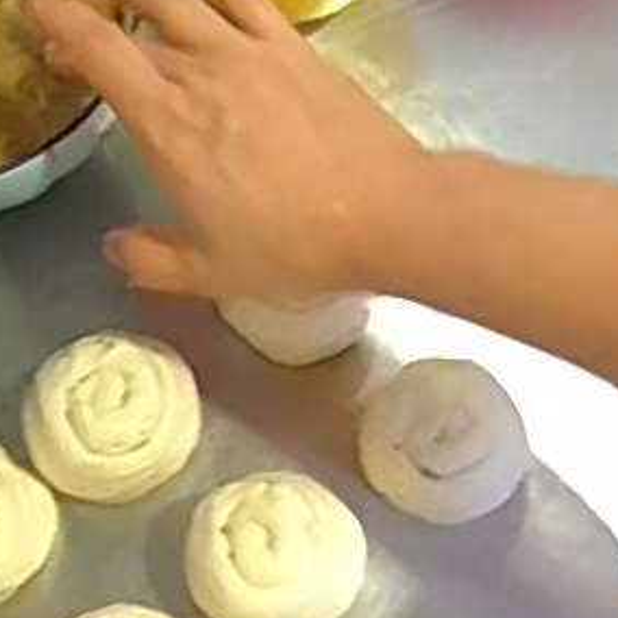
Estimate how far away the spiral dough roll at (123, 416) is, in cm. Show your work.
Endpoints: (21, 416), (203, 416)
True span: about 7.2 cm
Apparent span = 203 - 21 = 182 px
Focal length: about 1280 px
Depth = focal length * true span / apparent span = 1280 * 7.2 / 182 = 50.6 cm
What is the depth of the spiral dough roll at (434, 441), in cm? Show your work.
Endpoints: (357, 455), (532, 455)
True span: about 6.9 cm
Apparent span = 532 - 357 = 175 px
Depth = focal length * true span / apparent span = 1280 * 6.9 / 175 = 50.5 cm
